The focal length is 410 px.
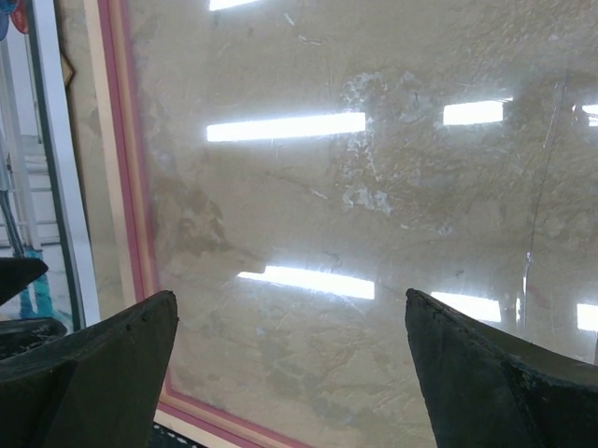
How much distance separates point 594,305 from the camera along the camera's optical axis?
182 mm

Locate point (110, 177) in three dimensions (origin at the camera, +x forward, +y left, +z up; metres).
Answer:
(0.326, 0.153, 0.037)

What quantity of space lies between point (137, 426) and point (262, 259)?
16.8 centimetres

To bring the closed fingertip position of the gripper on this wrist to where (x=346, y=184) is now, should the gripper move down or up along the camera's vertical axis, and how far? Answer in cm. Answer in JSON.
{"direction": "up", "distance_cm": 5.1}

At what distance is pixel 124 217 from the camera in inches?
13.00

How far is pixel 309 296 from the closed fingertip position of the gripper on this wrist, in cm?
11.4

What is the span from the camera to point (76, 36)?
0.32 meters

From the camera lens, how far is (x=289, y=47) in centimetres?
23.1

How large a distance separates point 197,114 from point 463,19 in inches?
6.73

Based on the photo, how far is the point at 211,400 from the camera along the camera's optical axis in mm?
332

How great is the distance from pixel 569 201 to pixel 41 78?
401 millimetres

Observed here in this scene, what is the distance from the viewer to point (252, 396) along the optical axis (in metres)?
0.31

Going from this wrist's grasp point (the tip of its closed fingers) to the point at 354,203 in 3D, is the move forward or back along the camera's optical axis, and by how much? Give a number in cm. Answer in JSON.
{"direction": "forward", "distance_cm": 8.3}

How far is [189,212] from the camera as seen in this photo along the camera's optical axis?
11.77 inches

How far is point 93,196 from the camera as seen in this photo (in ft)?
1.16

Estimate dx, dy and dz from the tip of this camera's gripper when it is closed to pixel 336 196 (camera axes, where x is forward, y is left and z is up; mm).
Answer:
(88, -25, 44)

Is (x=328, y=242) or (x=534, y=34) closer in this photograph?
(x=534, y=34)

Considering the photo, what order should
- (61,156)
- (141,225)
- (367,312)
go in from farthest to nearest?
(61,156) → (141,225) → (367,312)

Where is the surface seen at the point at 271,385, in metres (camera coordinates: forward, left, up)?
(0.293, 0.020, -0.118)

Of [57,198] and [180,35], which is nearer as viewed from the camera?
[180,35]

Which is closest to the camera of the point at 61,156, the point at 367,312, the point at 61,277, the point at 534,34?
the point at 534,34

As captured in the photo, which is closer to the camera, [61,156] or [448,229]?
[448,229]

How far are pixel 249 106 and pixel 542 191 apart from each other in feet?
0.55

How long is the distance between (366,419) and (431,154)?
17.1cm

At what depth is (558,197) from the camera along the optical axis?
0.18 meters

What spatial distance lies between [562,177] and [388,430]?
0.18 meters

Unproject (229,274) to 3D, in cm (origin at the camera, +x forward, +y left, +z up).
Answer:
(29.1, 5.0, -3.7)
